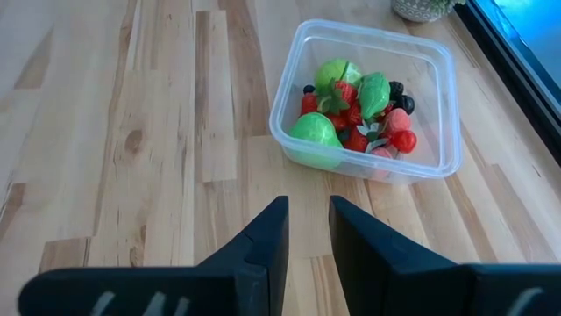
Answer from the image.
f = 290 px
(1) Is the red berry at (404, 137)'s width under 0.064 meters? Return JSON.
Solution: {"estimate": true}
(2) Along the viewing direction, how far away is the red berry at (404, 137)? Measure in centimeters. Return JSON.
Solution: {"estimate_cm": 30.4}
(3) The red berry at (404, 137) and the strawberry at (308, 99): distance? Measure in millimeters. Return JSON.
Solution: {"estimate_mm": 110}
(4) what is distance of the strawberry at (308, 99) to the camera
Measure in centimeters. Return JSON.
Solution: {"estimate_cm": 31.8}
